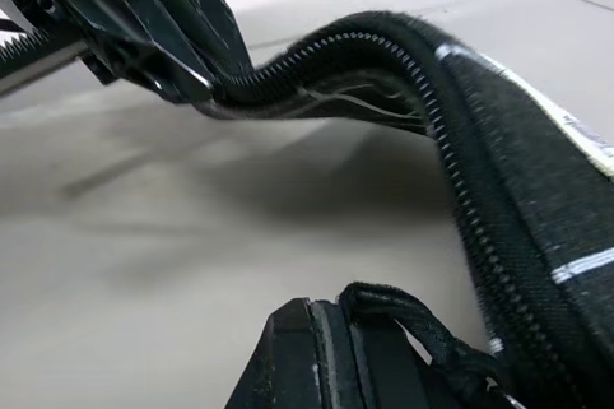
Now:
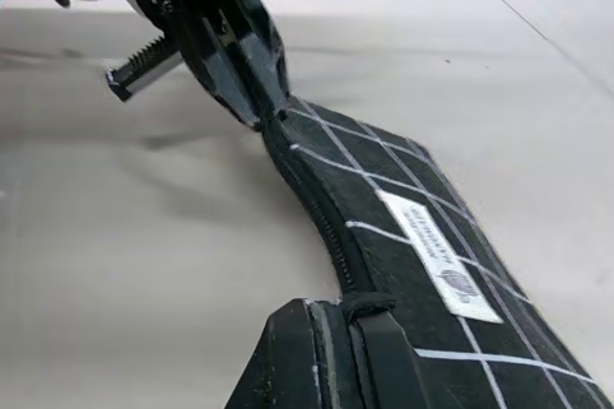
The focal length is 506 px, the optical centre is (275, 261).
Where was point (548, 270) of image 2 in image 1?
out of view
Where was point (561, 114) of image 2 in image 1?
[549, 43]
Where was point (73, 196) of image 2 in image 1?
out of view
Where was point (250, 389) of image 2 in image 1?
on the gripper
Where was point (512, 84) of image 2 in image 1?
[482, 29]
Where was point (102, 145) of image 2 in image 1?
[19, 214]
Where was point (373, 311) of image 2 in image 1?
on the gripper
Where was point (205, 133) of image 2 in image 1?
[146, 166]
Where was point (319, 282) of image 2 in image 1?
hidden
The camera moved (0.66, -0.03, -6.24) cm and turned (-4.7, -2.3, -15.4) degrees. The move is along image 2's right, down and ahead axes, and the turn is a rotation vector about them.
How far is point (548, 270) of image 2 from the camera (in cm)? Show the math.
Same point in image 1: out of view, so can't triangulate
Depth ≈ 23.2 cm
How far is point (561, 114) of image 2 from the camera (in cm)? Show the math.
Same point in image 1: (549, 43)
Lens distortion: small
With the camera's turn undone = (549, 43) rotated by (4.7, 2.3, 15.4) degrees = (643, 76)
Disparity in x = 643 - 561 = 82 px
Pixels from centre = 643 - 275 = 368 px
Depth = (focal length · move right - pixels from centre · move ahead) / disparity = (506 · 0.66 - 368 · (-6.24)) / 82 = (333.96 - (-2296.32)) / 82 = 2630.28 / 82 = 32.1 cm
